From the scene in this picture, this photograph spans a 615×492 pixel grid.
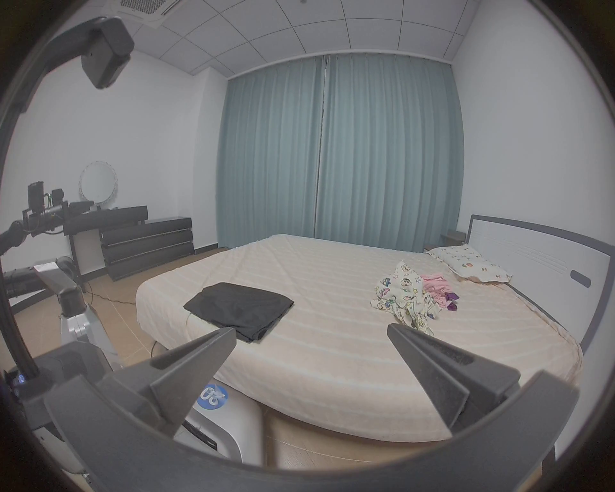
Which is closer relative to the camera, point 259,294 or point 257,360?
point 257,360

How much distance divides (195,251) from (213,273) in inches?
73.30

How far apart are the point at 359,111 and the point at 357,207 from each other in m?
1.136

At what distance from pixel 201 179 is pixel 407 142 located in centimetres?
269.8

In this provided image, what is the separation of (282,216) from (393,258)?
56.89 inches

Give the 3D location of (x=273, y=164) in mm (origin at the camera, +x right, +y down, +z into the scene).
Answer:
(-439, -1066, 2005)

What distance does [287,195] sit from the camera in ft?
6.733

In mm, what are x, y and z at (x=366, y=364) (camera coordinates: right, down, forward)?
(144, 286, 341)

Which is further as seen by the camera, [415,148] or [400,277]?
[415,148]

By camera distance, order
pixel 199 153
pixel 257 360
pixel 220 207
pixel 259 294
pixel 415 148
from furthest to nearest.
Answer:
pixel 220 207
pixel 199 153
pixel 415 148
pixel 259 294
pixel 257 360

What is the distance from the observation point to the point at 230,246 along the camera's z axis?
8.362 ft

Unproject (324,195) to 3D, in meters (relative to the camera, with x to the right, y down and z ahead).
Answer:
(0.202, -0.600, 1.904)

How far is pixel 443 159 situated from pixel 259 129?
2.326 m

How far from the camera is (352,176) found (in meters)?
1.762

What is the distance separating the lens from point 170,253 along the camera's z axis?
1.823 m

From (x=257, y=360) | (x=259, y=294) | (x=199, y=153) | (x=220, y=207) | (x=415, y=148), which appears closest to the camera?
(x=257, y=360)

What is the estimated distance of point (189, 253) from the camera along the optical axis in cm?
210.0

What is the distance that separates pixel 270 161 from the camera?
2008 mm

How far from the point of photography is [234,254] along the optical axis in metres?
1.051

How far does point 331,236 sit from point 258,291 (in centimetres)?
148.8

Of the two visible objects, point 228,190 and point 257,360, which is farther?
point 228,190

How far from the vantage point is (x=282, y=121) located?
182.6 cm

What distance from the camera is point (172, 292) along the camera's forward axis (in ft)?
1.762
